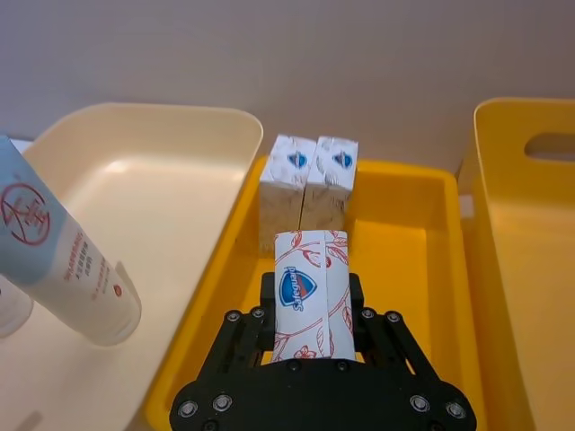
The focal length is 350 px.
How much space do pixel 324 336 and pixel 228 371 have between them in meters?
0.039

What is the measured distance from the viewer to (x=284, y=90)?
0.356 m

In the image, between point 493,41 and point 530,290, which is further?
point 530,290

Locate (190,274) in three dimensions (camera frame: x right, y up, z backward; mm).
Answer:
(-94, -56, -337)

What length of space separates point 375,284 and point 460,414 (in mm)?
216

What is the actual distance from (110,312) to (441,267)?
0.261 metres

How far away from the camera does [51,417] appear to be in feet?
0.856

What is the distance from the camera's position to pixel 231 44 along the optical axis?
0.336m

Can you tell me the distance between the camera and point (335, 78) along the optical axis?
1.092 feet

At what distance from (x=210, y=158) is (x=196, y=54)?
0.401 feet

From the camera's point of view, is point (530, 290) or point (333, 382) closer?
point (333, 382)

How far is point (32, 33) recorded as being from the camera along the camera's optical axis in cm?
38.5

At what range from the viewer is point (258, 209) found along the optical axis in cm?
31.9

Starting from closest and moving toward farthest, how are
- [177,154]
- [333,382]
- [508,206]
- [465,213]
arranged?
[333,382] < [465,213] < [508,206] < [177,154]

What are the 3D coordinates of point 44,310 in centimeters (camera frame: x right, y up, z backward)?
(-22.6, -8.8, -32.3)

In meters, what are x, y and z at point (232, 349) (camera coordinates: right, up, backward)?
(-0.022, -0.053, -0.138)

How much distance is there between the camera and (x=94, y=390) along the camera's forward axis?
0.272 metres

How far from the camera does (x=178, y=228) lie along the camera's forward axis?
0.379 meters

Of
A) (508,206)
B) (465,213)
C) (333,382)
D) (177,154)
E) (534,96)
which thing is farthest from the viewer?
(177,154)

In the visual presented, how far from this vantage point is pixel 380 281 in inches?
12.62

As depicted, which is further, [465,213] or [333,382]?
[465,213]

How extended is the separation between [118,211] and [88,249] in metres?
0.157

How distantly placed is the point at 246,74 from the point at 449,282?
26.8cm
